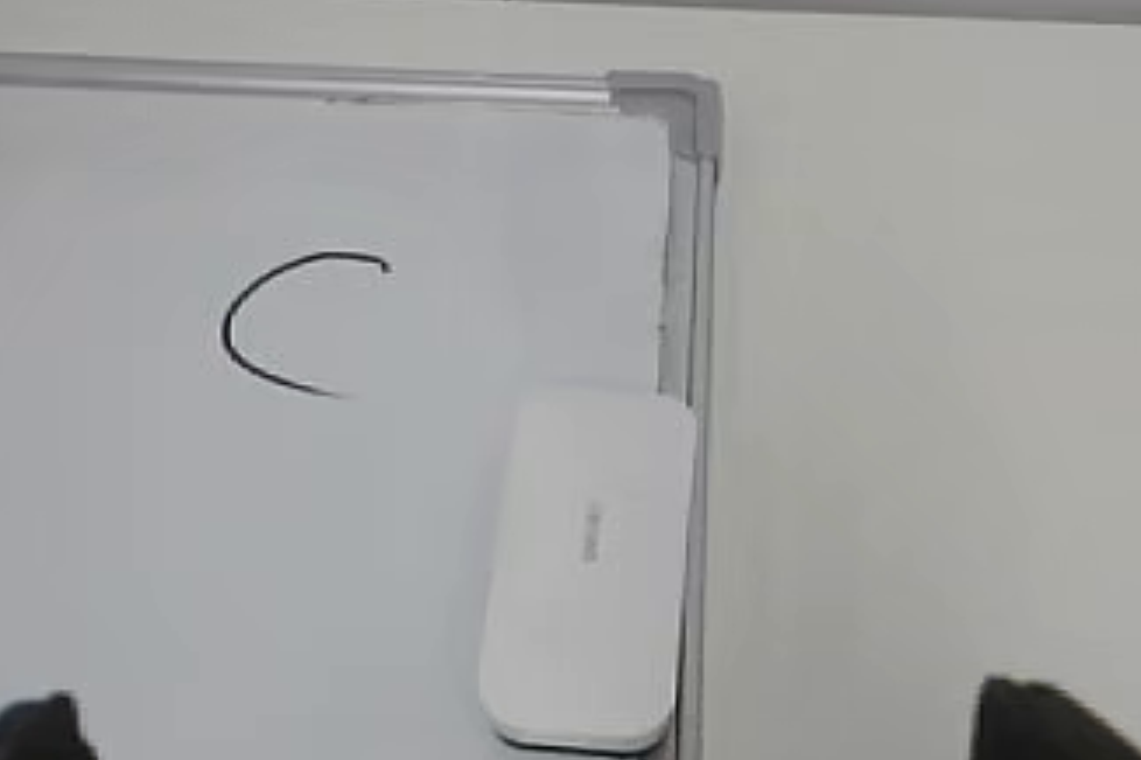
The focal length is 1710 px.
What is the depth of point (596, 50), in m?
0.74
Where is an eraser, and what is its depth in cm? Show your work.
Position in the image: (589, 569)
Edge pixels: (493, 561), (688, 580)
Size in pixels = sqrt((688 - 493)^2 + (580 - 561)^2) = 196 px
Actual size: about 6.3 cm
Depth = focal length * actual size / size in pixels = 1710 * 6.3 / 196 = 55.0 cm
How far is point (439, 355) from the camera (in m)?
0.64
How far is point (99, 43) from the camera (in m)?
0.76
